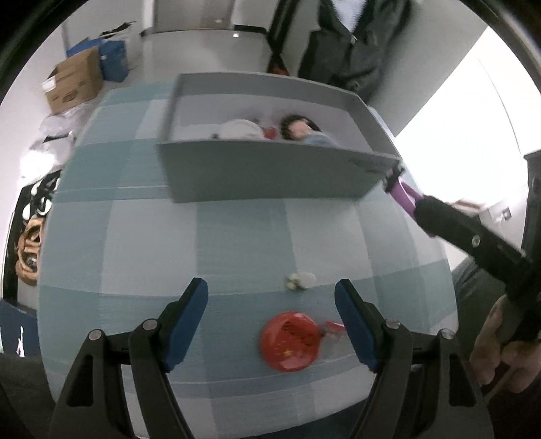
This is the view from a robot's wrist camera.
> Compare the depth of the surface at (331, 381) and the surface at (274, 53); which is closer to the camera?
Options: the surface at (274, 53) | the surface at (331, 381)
the surface at (331, 381)
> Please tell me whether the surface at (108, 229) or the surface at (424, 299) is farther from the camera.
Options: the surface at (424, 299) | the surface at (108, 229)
the surface at (424, 299)
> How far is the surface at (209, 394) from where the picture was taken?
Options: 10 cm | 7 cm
10 cm
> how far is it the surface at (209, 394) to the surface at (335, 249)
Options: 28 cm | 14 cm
14 cm
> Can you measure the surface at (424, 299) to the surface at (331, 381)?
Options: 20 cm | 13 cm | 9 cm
13 cm
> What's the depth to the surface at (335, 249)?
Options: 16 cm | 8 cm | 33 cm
16 cm
